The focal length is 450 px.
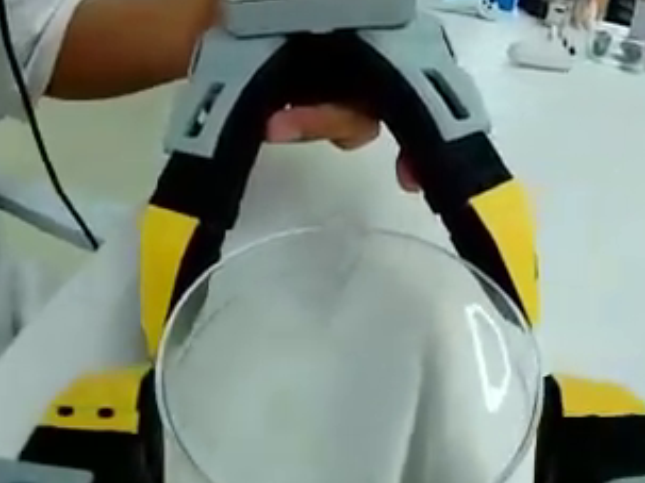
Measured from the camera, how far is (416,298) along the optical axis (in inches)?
6.00

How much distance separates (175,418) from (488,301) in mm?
100

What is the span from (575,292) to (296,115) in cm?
16.2

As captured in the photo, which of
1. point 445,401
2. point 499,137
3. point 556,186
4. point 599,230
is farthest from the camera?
point 499,137

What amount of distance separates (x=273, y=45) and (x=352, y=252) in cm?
8.6

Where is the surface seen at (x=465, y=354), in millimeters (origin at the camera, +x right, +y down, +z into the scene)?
(45, 38, 139)

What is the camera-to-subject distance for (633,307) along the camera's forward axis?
0.631 feet

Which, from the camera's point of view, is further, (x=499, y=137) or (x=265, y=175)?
(x=499, y=137)

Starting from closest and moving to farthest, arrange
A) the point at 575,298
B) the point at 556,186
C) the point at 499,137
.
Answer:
the point at 575,298 < the point at 556,186 < the point at 499,137

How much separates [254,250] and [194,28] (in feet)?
0.613

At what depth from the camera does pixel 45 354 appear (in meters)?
0.154

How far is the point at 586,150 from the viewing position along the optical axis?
33.7 centimetres

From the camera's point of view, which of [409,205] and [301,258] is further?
[409,205]

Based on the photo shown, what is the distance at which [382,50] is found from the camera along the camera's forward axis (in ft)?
0.528

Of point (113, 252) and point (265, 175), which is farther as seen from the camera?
point (265, 175)

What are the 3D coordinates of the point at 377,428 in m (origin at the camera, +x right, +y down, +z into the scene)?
(0.016, 0.059, 0.131)

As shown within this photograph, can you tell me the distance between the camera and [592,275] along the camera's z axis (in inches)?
8.37

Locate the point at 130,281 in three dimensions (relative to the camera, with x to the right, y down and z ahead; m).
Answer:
(-0.087, 0.021, 0.191)

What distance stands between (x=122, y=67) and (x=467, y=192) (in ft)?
0.846

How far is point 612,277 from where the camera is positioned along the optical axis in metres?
0.211

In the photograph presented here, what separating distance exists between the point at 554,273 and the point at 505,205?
0.102 m

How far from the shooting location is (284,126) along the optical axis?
0.184 metres

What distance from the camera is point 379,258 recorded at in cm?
15.9
